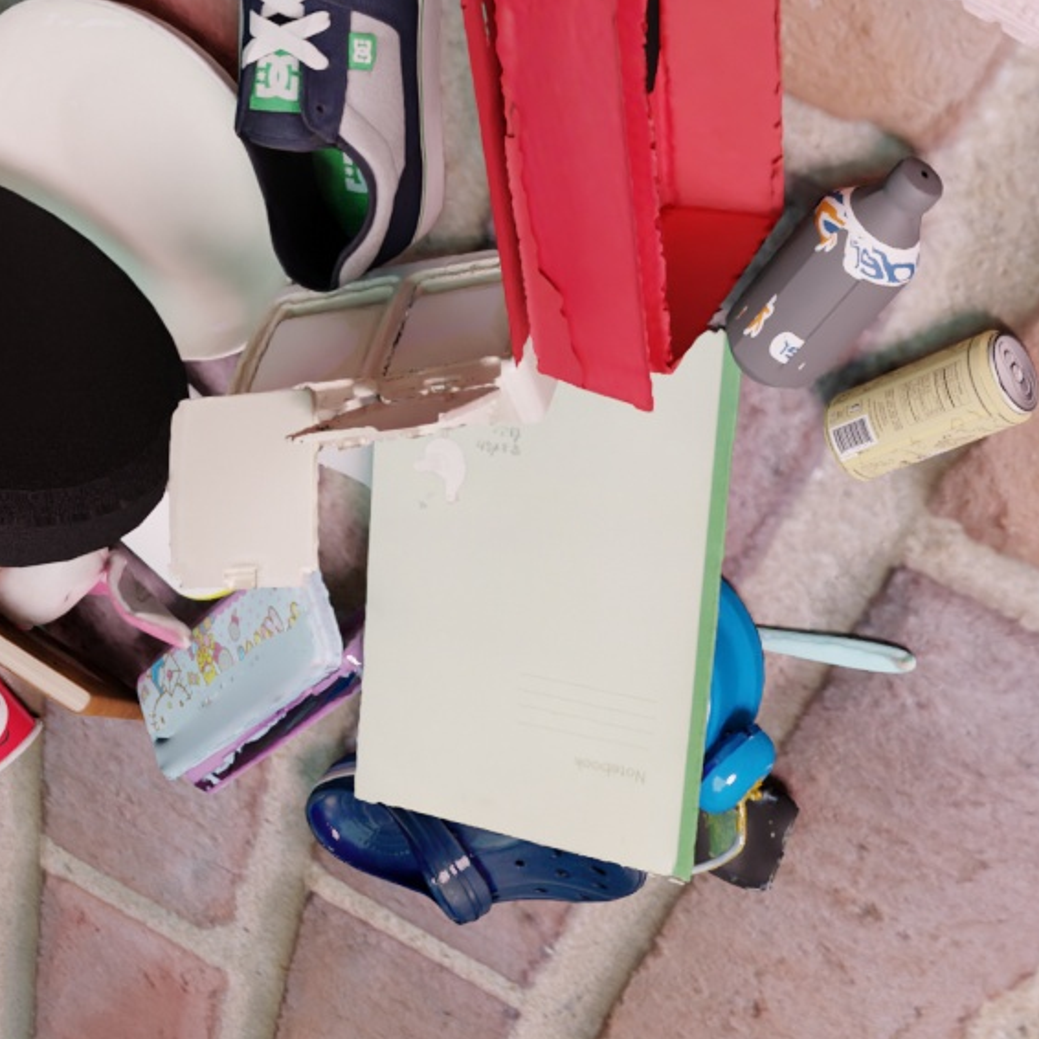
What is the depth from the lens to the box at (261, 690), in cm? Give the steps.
Edge pixels: (160, 770), (357, 625)
Physical size across the view ≈ 13.8 cm
Apparent size = √((357 − 160)² + (770 − 625)²) = 245 px
Focal length ≈ 1680 px
Depth = focal length × physical size / apparent size = 1680 × 13.8 / 245 = 94.6 cm
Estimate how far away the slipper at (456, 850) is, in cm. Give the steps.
Edge pixels: (326, 772), (632, 896)
Physical size across the view ≈ 18.9 cm
Apparent size = √((632 − 326)² + (896 − 772)²) = 330 px
Depth = focal length × physical size / apparent size = 1680 × 18.9 / 330 = 96.2 cm
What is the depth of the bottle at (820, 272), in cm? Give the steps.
Edge pixels: (929, 164), (748, 376)
Physical size across the view ≈ 10.9 cm
Apparent size = √((929 − 748)² + (376 − 164)²) = 279 px
Depth = focal length × physical size / apparent size = 1680 × 10.9 / 279 = 65.6 cm
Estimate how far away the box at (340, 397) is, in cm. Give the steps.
Edge pixels: (167, 530), (505, 295)
Physical size across the view ≈ 16.7 cm
Apparent size = √((505 − 167)² + (530 − 295)²) = 412 px
Depth = focal length × physical size / apparent size = 1680 × 16.7 / 412 = 68.1 cm
